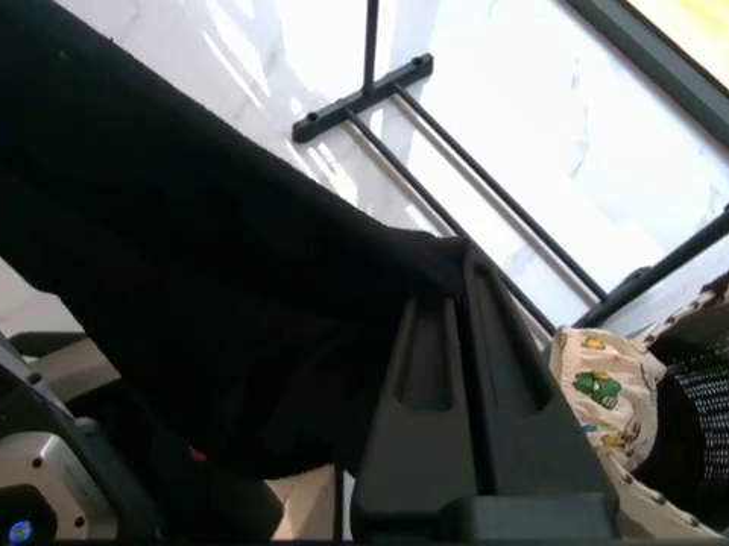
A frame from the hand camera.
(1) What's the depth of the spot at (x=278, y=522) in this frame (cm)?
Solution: Its depth is about 59.1 cm.
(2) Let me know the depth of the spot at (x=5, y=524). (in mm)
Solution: Its depth is about 404 mm.
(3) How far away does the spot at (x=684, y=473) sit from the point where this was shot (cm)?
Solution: The depth is 76.8 cm.
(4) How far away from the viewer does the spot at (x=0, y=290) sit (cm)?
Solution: It's roughly 89.2 cm from the lens.
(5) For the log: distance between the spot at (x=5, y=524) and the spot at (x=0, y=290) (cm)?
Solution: Approximately 61.9 cm.
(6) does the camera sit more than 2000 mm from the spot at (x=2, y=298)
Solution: No
